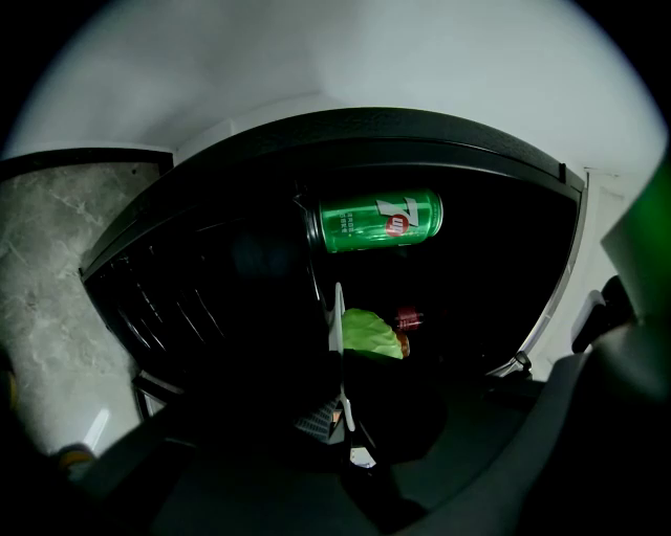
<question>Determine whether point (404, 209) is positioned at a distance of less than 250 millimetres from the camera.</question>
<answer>yes</answer>
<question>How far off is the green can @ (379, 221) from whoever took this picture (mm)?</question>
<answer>131 millimetres</answer>
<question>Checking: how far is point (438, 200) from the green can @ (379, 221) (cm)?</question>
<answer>6.5 centimetres</answer>
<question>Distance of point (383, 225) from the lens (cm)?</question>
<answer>13.2 centimetres</answer>
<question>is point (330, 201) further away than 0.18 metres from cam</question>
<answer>no</answer>
